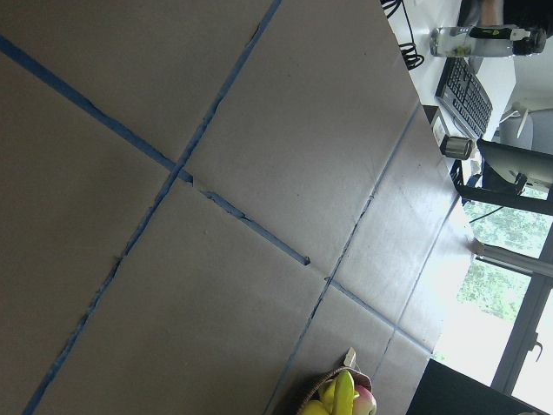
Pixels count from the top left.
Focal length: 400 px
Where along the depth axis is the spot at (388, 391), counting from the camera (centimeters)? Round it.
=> 110
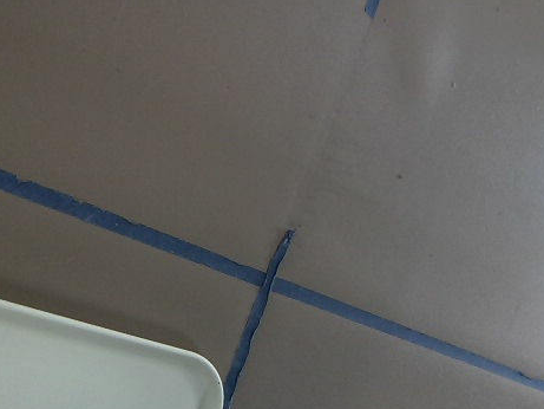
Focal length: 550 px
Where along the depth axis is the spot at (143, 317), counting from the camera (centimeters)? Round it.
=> 33
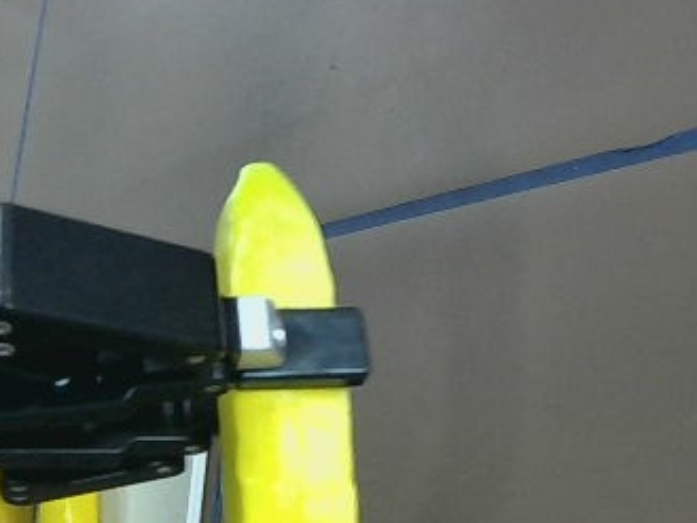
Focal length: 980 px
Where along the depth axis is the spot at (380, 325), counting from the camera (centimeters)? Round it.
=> 55
